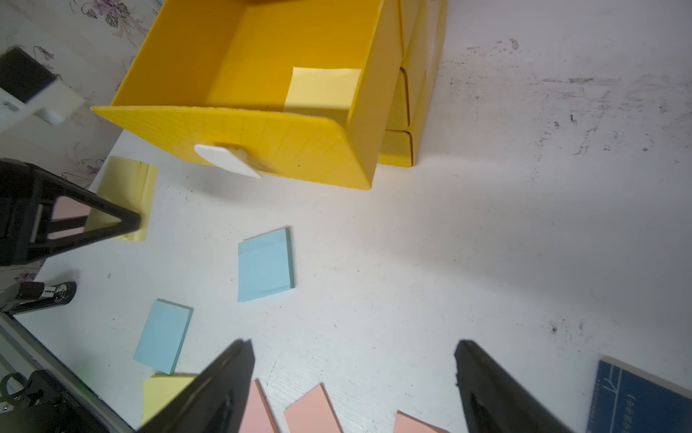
- Is the direct distance between the yellow sticky note near x=162, y=386 and the gripper's fingertips at most 0.2 m?
- No
- Which side is the dark blue book near x=623, y=402 on compared to the yellow sticky note near x=162, y=386 in the image, right or left?
- Right
- Which way does the yellow sticky note near x=162, y=386 need to move relative to the camera to reach the dark blue book near x=623, y=402, farther or closer?
- Closer
